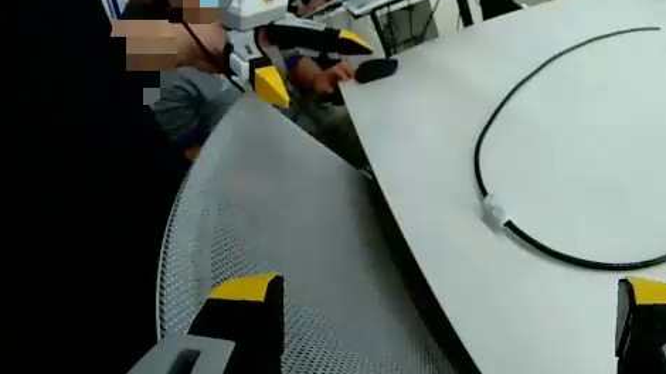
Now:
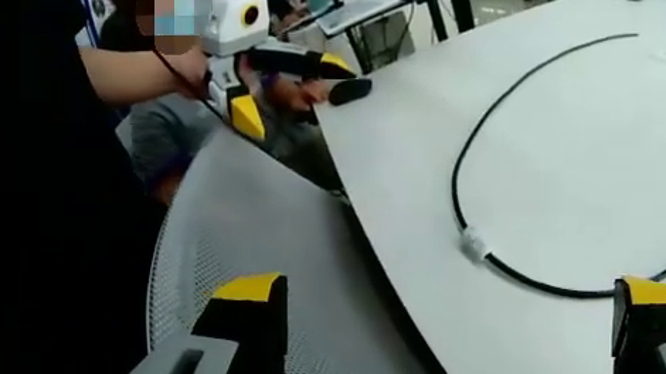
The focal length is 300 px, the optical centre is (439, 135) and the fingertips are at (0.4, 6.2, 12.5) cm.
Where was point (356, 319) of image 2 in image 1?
[376, 295]
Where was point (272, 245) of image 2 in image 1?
[296, 219]
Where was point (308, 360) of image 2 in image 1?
[327, 341]
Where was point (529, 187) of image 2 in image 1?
[549, 162]
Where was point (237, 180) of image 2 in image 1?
[260, 149]
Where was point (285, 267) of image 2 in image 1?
[305, 244]
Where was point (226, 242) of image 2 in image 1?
[246, 217]
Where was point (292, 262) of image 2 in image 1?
[315, 239]
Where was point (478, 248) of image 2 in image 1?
[498, 215]
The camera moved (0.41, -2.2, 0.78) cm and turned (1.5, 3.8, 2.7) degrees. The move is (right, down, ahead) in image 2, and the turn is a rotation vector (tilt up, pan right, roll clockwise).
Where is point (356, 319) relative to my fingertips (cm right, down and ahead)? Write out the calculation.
Same point in image 1: (376, 295)
Lens distortion: too large to triangulate
Depth by eye ~ 23.0 cm
Right of the camera ~ -7.6 cm
Down from the camera ~ 16.9 cm
Offset = (right, down, depth) - fingertips = (-7.6, 16.9, 23.0) - (0.4, 6.2, 12.5) = (-8.0, 10.7, 10.5) cm
Between the fingers? no
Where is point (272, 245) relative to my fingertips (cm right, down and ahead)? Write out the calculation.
Same point in image 1: (296, 219)
Lens distortion: too large to triangulate
Depth by eye ~ 24.3 cm
Right of the camera ~ -16.0 cm
Down from the camera ~ 10.6 cm
Offset = (right, down, depth) - fingertips = (-16.0, 10.6, 24.3) - (0.4, 6.2, 12.5) = (-16.4, 4.4, 11.8) cm
Between the fingers? no
